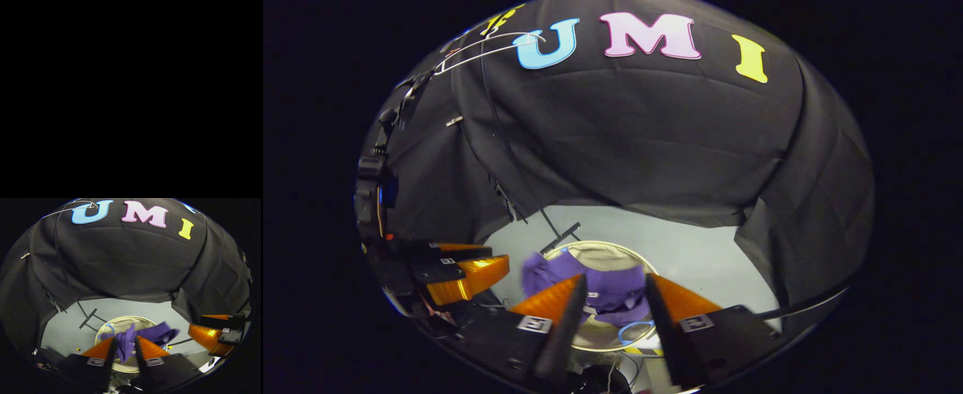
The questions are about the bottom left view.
<question>Straight-line distance, point 122,282 to point 179,339 in centimetres? Answer in JSON.</question>
<answer>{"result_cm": 109.8}</answer>
<question>What's the range from the camera to point 173,320 in centimetres? Answer in JSON.</question>
<answer>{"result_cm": 106.5}</answer>
<question>Checking: how far is point 127,280 from my camera right now in centimetres? Answer in JSON.</question>
<answer>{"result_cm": 87.4}</answer>
<question>If I'm looking through this camera, how far away is point 77,329 in centimetres? Answer in JSON.</question>
<answer>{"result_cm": 84.5}</answer>
<question>What is the depth value of point 154,264 in centimetres? Answer in JSON.</question>
<answer>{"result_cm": 74.1}</answer>
<question>Say the depth of point 122,282. Report lengths in centimetres. Answer in JSON.</question>
<answer>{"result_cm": 88.4}</answer>
<question>Are the camera and point 106,269 separated by more than 30 cm? Answer in JSON.</question>
<answer>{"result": true}</answer>
